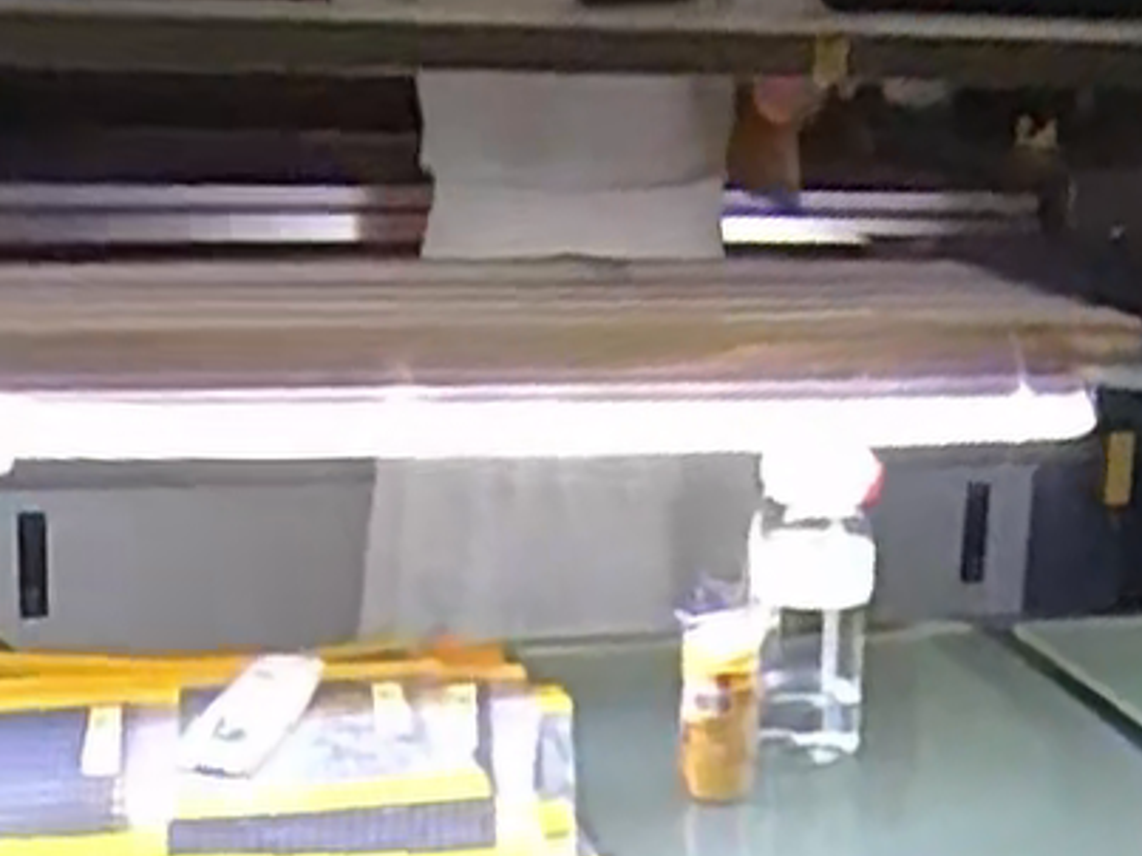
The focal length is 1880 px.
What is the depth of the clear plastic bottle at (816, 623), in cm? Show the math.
Edges: (820, 444), (797, 753)
True size ≈ 22.6 cm
Apparent size = √((820 − 797)² + (753 − 444)²) = 310 px
Distance from the camera = focal length × true size / apparent size = 1880 × 22.6 / 310 = 137.1 cm
